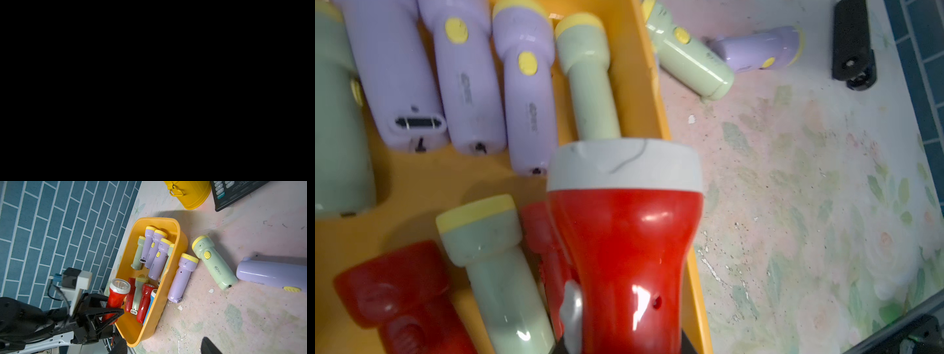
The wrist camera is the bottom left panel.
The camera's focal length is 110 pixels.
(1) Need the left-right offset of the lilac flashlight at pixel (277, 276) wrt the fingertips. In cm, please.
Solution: right 18.0 centimeters
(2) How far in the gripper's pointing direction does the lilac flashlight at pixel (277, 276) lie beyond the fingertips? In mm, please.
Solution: about 98 millimeters
